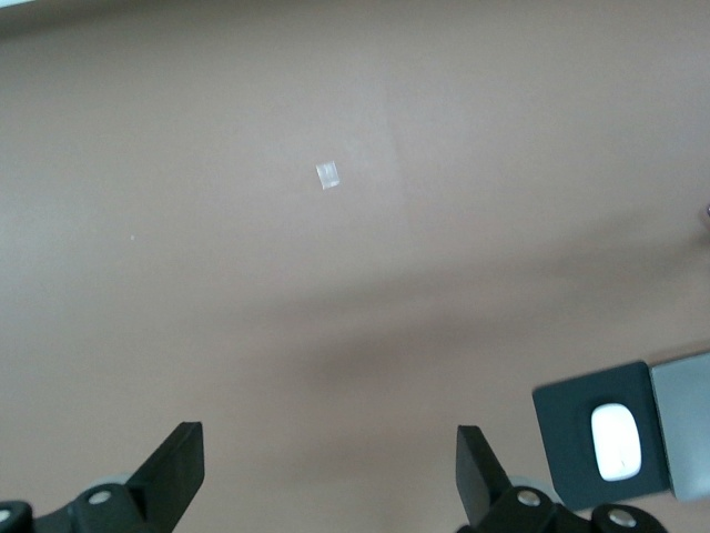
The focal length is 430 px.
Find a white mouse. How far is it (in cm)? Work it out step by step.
Pixel: (615, 432)
Opposite edges: (595, 445), (638, 437)
Apparent span = √((638 - 595)² + (445 - 437)²) = 44 px
True span ≈ 6.1 cm
Distance = focal length · true span / apparent span = 430 · 6.1 / 44 = 59.6 cm
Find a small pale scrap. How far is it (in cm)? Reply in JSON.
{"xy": [326, 169], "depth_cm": 56.4}
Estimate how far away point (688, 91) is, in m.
0.539
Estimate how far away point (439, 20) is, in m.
0.531
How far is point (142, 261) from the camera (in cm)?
58.7
